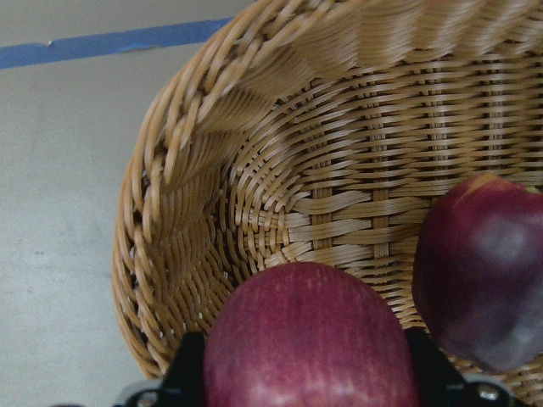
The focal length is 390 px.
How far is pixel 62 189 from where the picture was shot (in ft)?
0.69

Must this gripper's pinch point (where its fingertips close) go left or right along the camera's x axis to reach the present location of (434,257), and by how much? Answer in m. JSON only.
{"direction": "right", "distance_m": 0.064}

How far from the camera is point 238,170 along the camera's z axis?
0.21 meters

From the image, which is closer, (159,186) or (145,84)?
(159,186)

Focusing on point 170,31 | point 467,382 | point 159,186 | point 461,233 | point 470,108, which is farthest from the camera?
point 470,108

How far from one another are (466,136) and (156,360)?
194 millimetres

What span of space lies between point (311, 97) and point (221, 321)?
0.403 feet

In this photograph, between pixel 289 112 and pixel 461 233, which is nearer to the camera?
pixel 461 233

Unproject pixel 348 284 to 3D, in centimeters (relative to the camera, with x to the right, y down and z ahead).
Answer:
(2.6, 2.8, 13.5)

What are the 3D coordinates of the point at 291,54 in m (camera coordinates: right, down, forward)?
(0.007, -0.061, 0.161)

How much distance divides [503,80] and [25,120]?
0.824 feet

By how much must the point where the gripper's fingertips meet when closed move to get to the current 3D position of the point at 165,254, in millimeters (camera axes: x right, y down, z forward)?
(-59, -35, 15)

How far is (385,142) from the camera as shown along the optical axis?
21.2 centimetres

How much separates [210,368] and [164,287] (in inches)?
2.38

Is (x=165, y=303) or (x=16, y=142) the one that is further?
(x=16, y=142)

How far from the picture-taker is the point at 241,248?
0.22m

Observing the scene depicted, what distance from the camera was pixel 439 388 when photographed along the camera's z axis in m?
0.11

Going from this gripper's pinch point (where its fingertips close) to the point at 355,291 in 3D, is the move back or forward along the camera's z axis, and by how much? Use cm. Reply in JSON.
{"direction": "back", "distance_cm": 2.7}

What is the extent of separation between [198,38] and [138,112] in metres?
0.05

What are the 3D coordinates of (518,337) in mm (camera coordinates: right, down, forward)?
(105, 58, 169)

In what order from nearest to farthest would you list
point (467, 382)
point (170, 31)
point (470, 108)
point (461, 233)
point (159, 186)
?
1. point (467, 382)
2. point (159, 186)
3. point (461, 233)
4. point (170, 31)
5. point (470, 108)

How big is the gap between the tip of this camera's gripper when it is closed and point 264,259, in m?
0.07

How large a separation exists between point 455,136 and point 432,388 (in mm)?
147

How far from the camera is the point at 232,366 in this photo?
0.12 meters

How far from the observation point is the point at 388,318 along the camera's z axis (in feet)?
0.43

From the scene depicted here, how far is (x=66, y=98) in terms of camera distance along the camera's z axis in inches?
7.80

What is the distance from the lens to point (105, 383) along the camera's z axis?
9.71 inches
